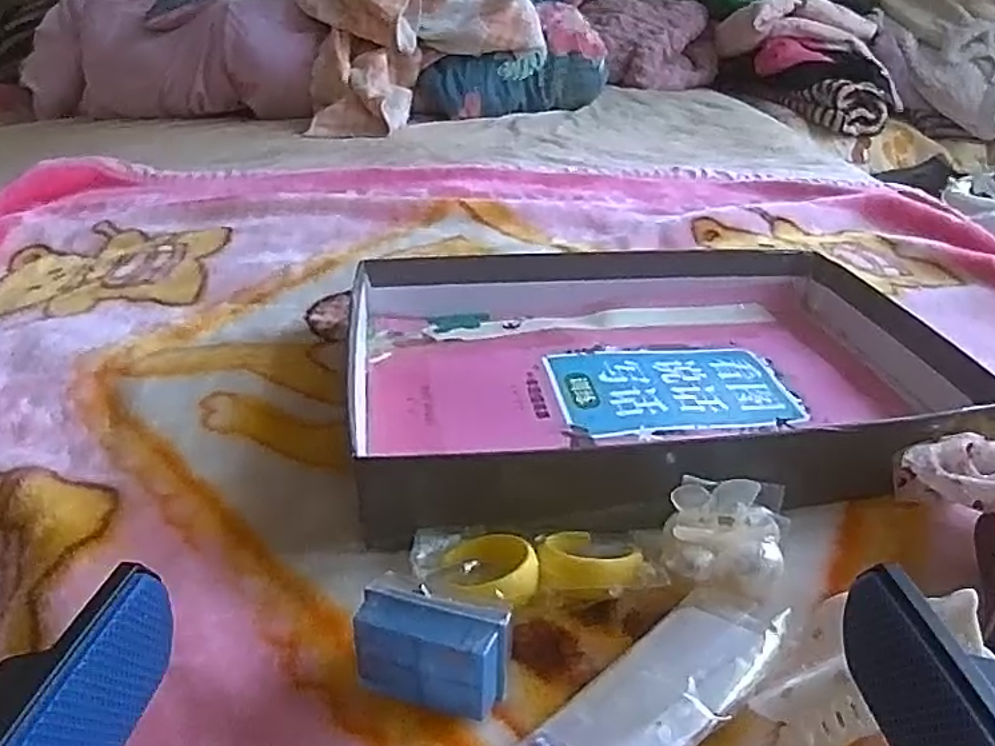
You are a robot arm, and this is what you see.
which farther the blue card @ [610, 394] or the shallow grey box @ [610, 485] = The blue card.
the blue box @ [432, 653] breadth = 45 millimeters.
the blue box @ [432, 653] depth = 219 millimeters.
